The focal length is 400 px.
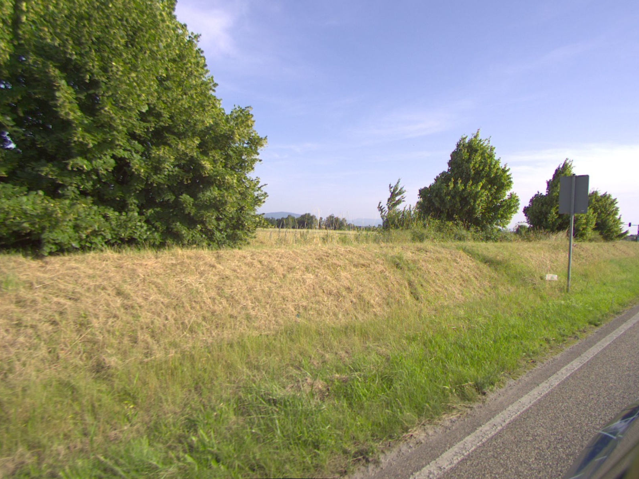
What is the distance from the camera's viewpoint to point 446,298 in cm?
735

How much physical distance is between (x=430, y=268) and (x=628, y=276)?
950 cm

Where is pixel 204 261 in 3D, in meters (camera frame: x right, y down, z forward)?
(-1.56, 0.28, 5.28)

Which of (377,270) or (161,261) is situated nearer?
(161,261)

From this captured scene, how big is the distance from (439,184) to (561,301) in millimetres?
9649

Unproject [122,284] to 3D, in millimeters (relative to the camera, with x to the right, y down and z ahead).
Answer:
(-2105, 460, 4108)

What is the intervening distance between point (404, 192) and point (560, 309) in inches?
1712

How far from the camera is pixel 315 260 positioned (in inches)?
255

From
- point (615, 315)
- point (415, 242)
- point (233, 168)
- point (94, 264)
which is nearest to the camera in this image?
point (94, 264)

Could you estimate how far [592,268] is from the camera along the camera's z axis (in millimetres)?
13233

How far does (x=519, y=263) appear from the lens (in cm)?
1107

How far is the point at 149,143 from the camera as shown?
19.1 feet

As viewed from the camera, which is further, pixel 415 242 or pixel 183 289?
pixel 415 242

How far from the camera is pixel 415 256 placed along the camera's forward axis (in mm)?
8408

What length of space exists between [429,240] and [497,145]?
6.98 meters

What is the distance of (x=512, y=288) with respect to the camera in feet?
28.9

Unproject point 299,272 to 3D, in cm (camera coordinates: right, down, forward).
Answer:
(-31, 48, 597)

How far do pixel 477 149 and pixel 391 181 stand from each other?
33.6 meters

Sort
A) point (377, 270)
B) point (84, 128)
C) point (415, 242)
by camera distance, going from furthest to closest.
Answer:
point (415, 242) → point (377, 270) → point (84, 128)

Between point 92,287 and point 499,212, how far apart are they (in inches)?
629

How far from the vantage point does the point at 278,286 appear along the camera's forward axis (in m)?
5.45

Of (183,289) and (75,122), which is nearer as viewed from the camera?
(183,289)

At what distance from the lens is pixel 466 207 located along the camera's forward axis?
54.8 feet
